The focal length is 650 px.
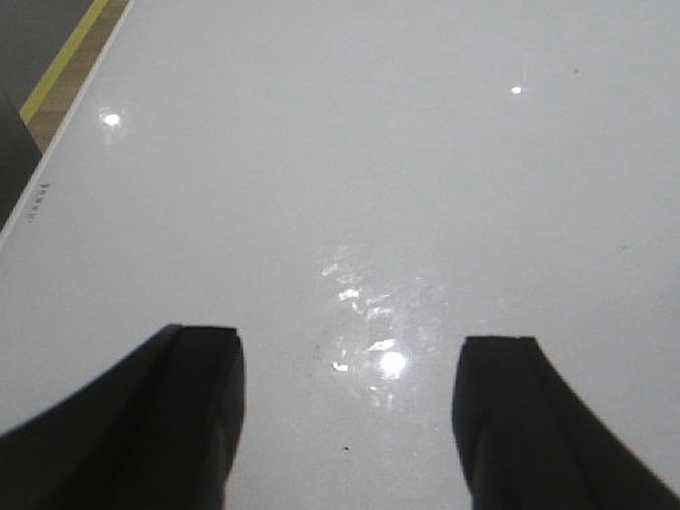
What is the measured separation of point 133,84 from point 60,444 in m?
0.619

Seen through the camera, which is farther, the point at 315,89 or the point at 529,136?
the point at 315,89

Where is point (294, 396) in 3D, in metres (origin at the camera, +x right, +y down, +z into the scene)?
(-0.028, 0.086, 0.404)

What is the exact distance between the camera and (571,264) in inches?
17.35

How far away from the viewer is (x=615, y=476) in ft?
0.261

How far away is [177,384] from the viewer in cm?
9.9

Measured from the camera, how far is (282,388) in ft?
1.342

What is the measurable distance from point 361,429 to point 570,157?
0.273m

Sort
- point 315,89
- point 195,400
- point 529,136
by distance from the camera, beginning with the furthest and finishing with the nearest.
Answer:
1. point 315,89
2. point 529,136
3. point 195,400

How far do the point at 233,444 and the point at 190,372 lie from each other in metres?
0.015

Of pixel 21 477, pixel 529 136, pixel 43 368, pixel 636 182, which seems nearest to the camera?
pixel 21 477

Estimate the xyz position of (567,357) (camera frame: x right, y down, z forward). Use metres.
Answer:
(0.138, 0.062, 0.398)

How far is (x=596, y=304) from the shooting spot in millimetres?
419

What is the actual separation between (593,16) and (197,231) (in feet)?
1.419

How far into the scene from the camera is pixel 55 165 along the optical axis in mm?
574

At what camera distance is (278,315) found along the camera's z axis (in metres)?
0.444

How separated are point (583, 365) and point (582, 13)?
1.295ft

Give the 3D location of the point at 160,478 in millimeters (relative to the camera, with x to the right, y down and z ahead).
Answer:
(-22, 28, 83)

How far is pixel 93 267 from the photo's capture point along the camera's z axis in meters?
0.493

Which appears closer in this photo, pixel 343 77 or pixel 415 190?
pixel 415 190

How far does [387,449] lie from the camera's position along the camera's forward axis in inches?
14.80

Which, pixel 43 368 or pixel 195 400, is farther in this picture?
pixel 43 368

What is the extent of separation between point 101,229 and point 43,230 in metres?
0.048
